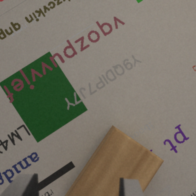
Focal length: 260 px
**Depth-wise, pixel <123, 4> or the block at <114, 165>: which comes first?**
block at <114, 165>

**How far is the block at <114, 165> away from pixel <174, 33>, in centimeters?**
9.3

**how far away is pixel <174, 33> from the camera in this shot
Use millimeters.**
169

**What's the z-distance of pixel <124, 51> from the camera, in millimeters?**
168

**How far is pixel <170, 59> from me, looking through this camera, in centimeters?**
16.8

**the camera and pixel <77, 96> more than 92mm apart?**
yes

